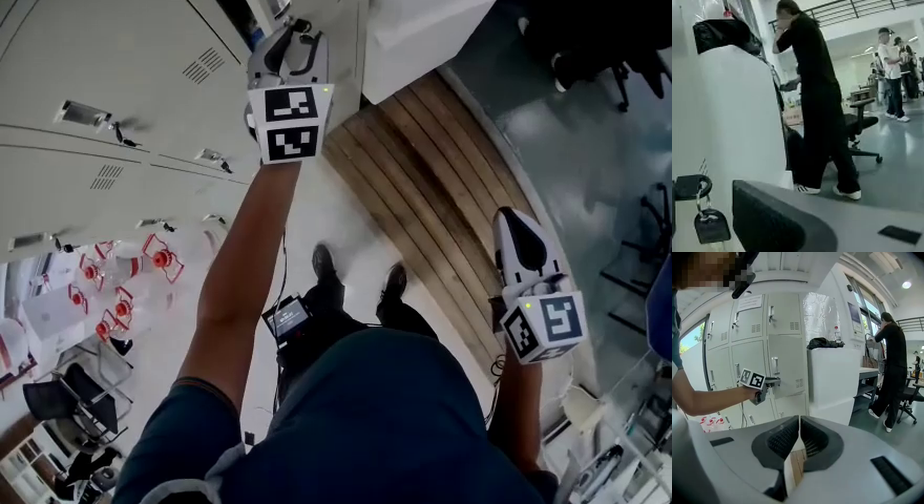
Prompt: Tell me whether the spot at pixel (737, 102) is closer to the camera than the spot at pixel (854, 11).
Response: yes

Prompt: the depth at the spot at pixel (749, 168)?
Response: 0.432 m

Prompt: please estimate depth for the spot at pixel (707, 64)
Response: 0.355 m

Prompt: Estimate the distance between the camera and the spot at pixel (760, 73).
Response: 0.627 m

Prompt: Give me the depth of the spot at pixel (736, 167).
Response: 0.414 m

Prompt: Depth to the spot at pixel (843, 33), please.
Response: 6.530 m

Prompt: If I drew a straight line from the spot at pixel (760, 73) to the spot at pixel (736, 167), how long would it be?
Response: 0.367 m

